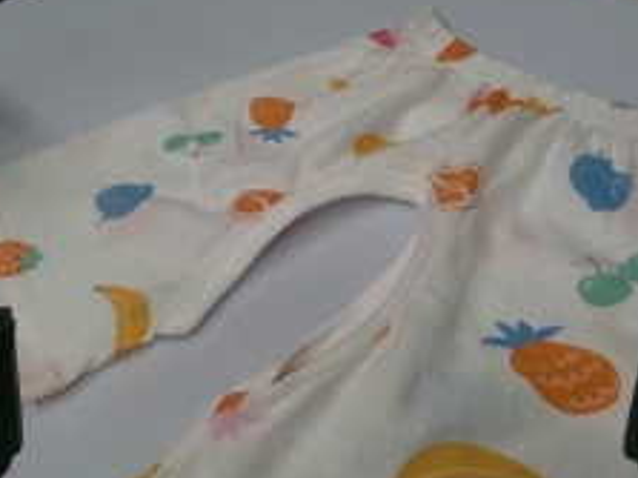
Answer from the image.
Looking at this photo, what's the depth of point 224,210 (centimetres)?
about 27.4 centimetres
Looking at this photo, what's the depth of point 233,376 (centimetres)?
about 21.9 centimetres
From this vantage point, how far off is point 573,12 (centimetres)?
about 38.1 centimetres
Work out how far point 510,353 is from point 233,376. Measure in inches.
about 3.8 inches
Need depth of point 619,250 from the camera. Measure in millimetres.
about 244 millimetres
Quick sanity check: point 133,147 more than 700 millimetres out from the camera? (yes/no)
no
